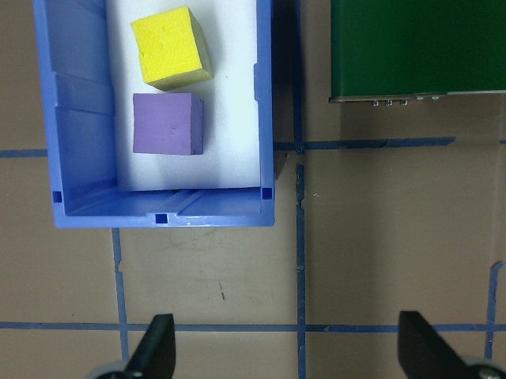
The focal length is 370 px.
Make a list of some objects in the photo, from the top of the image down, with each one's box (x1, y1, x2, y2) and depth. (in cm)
blue plastic bin: [33, 0, 274, 227], 34.7 cm
green metal box: [331, 0, 506, 101], 35.5 cm
yellow foam cube: [131, 6, 213, 91], 34.5 cm
purple foam cube: [134, 93, 204, 156], 35.7 cm

